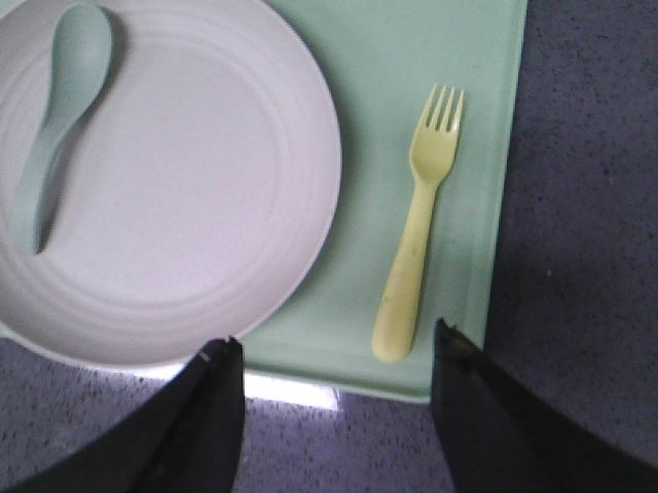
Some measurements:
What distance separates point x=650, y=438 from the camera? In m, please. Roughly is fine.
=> 0.28 meters.
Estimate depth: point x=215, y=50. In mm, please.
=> 312 millimeters.
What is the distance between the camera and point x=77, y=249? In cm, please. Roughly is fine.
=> 30 centimeters.
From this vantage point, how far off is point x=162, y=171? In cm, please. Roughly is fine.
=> 31 centimeters.
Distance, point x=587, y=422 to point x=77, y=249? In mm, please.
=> 308 millimeters.
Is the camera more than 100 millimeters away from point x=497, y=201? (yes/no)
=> Yes.
